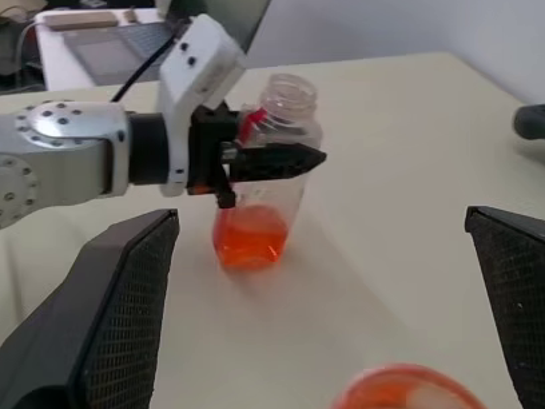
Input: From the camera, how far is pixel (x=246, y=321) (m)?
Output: Along the camera's viewing axis, pixel (x=246, y=321) is 0.390 metres out.
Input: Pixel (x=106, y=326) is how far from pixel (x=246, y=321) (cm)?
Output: The estimated distance from pixel (x=106, y=326) to pixel (x=246, y=321) is 33.2 centimetres.
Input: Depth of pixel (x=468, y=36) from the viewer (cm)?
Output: The estimated depth of pixel (x=468, y=36) from the camera is 82.4 centimetres.
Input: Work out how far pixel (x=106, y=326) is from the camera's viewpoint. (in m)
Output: The range from the camera to pixel (x=106, y=326) is 0.066 metres.
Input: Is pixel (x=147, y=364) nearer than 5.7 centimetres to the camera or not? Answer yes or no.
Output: no
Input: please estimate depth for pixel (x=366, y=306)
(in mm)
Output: The camera sees pixel (x=366, y=306) at a depth of 417 millimetres.
